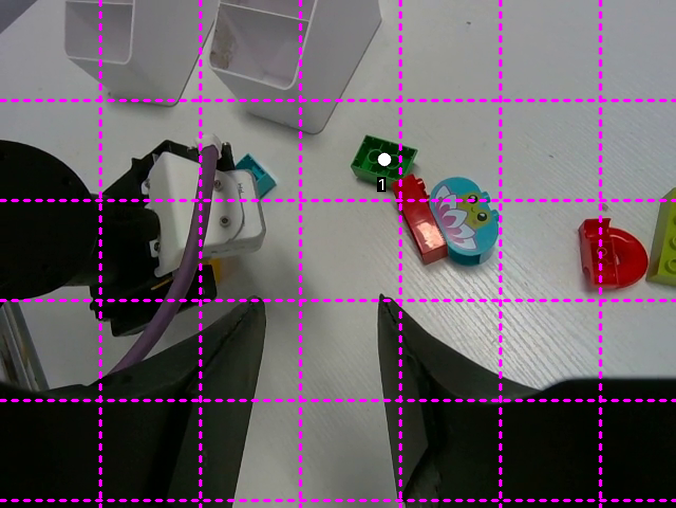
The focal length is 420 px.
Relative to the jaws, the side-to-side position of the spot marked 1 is 43 millimeters to the right.
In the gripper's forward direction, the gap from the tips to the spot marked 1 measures 199 millimeters.
